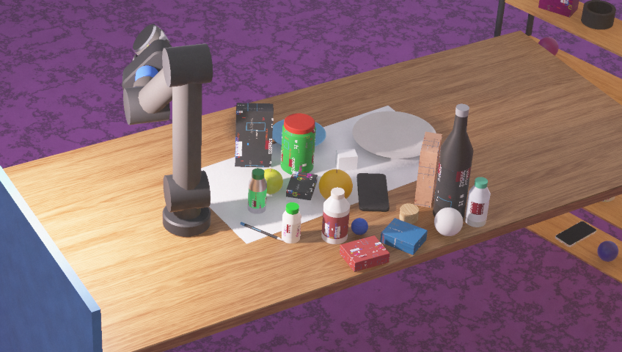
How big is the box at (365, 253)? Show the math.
True size ≈ 9.8 cm
Opposite edges: (344, 259), (385, 248)
Apparent size = sqrt((385 - 344)^2 + (259 - 248)^2) = 42 px
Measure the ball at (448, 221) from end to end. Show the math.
True size ≈ 6.4 cm
Opposite edges: (448, 207), (448, 235)
Apparent size = 235 - 207 = 28 px
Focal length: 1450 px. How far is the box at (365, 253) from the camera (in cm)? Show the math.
Depth = focal length * true size / apparent size = 1450 * 9.8 / 42 = 338.3 cm
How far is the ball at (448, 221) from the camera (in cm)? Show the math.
Depth = focal length * true size / apparent size = 1450 * 6.4 / 28 = 331.4 cm
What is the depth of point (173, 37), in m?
5.656
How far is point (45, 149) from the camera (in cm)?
498.6
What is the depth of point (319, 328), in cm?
430.1
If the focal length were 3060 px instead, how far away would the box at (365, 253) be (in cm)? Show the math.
Depth = focal length * true size / apparent size = 3060 * 9.8 / 42 = 714.0 cm
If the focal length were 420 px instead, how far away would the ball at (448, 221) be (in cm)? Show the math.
Depth = focal length * true size / apparent size = 420 * 6.4 / 28 = 96.0 cm
